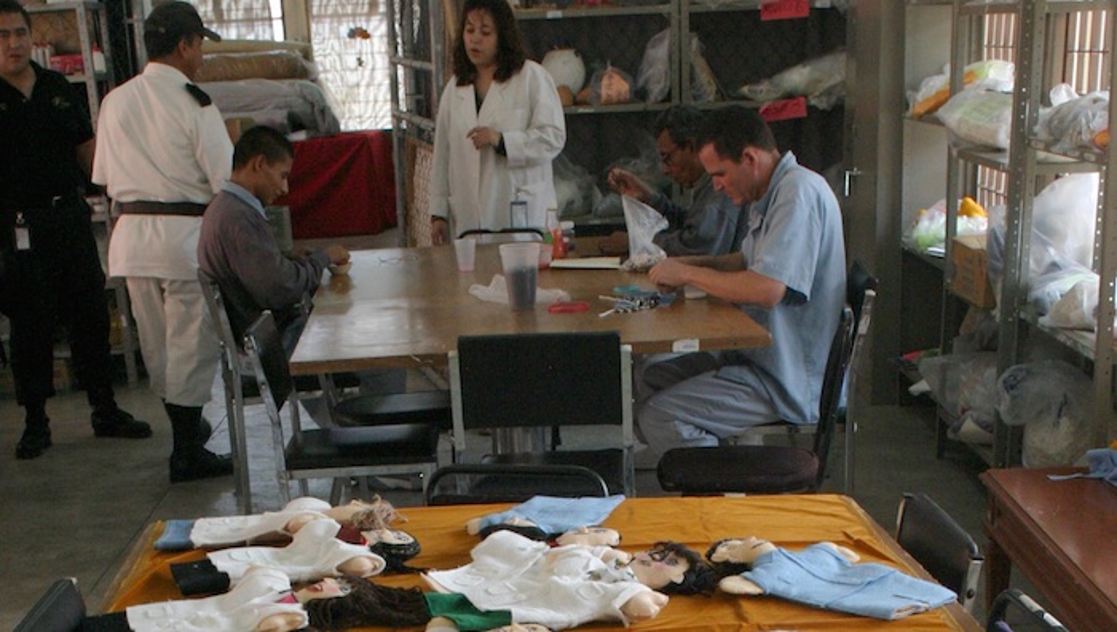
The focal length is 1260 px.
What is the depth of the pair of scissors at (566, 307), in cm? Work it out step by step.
Edge pixels: (547, 309), (590, 307)
Actual span parallel to the image plane ≈ 11.6 cm
Apparent span = √((590 - 547)² + (309 - 307)²) = 43 px
Distance from the camera = focal length · actual span / apparent span = 1260 · 11.6 / 43 = 339.9 cm
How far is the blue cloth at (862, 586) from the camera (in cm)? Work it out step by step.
Edge pixels: (757, 557), (950, 604)
Actual span parallel to the image plane ≈ 28.8 cm
Apparent span = √((950 - 757)² + (604 - 557)²) = 199 px
Distance from the camera = focal length · actual span / apparent span = 1260 · 28.8 / 199 = 182.4 cm
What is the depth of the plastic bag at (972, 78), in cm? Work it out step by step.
Edge pixels: (909, 100), (1014, 69)
Actual span parallel to the image plane ≈ 39.1 cm
Apparent span = √((1014 - 909)² + (100 - 69)²) = 109 px
Distance from the camera = focal length · actual span / apparent span = 1260 · 39.1 / 109 = 452.0 cm
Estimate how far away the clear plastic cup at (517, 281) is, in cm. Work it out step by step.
Edge pixels: (519, 242), (519, 311)
Actual span parallel to the image plane ≈ 19.0 cm
Apparent span = 311 - 242 = 69 px
Distance from the camera = focal length · actual span / apparent span = 1260 · 19.0 / 69 = 347.0 cm
